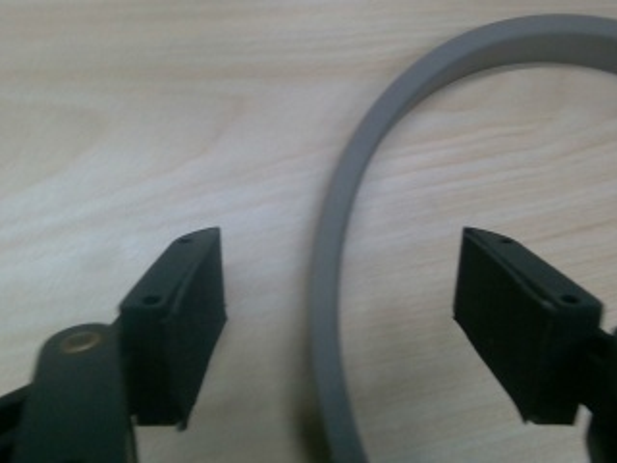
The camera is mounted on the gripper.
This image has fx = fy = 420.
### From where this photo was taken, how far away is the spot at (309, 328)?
About 12.0 cm.

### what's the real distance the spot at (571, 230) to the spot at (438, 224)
About 4.9 cm.

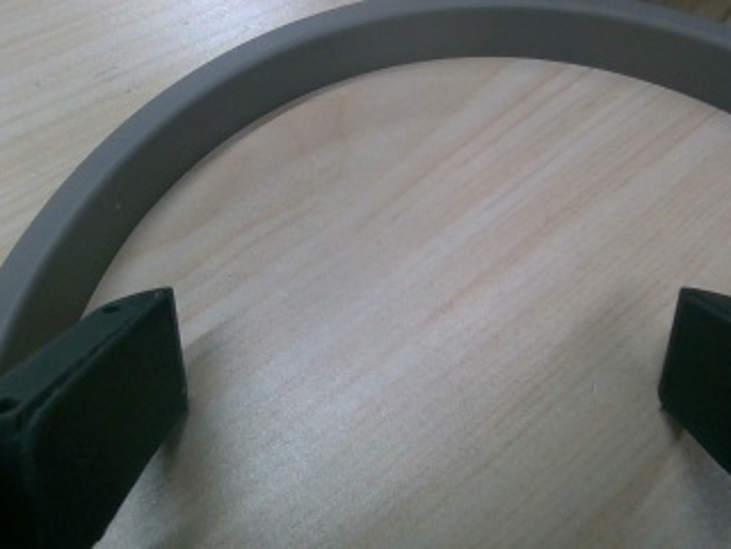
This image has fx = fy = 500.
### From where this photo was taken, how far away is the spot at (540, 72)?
About 13.8 cm.

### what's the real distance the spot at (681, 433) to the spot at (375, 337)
About 6.2 cm.

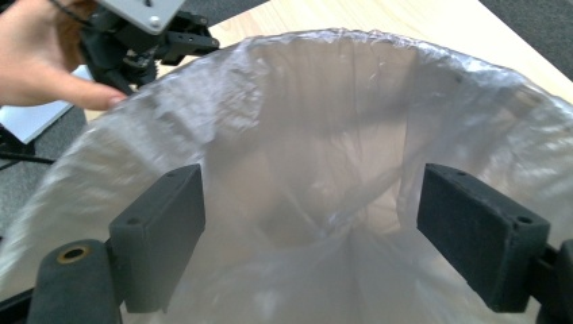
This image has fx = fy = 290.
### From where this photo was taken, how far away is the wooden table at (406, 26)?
About 42.5 cm.

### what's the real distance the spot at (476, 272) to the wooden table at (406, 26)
About 43.8 cm.

